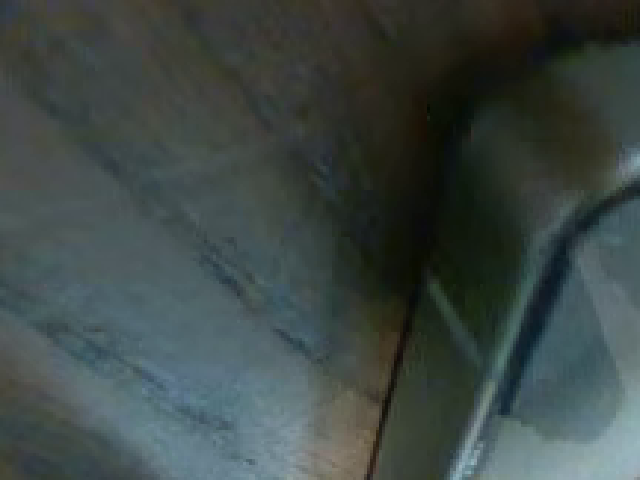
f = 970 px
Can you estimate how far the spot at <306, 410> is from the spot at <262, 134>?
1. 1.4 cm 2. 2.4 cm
2
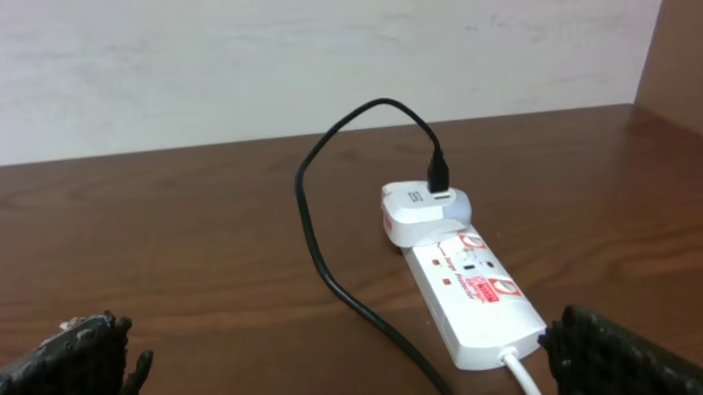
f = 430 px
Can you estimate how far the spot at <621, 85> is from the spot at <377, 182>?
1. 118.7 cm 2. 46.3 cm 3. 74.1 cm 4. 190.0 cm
2
